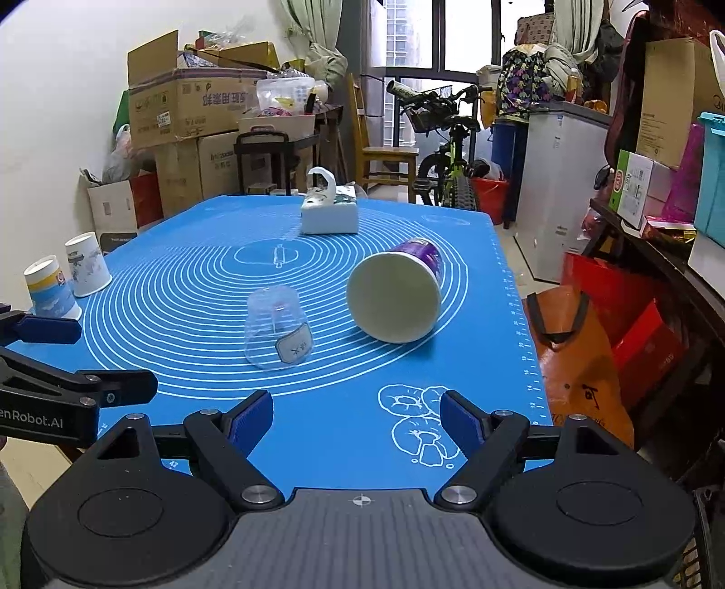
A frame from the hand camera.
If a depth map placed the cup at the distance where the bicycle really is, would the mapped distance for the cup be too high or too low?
Too high.
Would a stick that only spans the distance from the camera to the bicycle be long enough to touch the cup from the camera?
Yes.
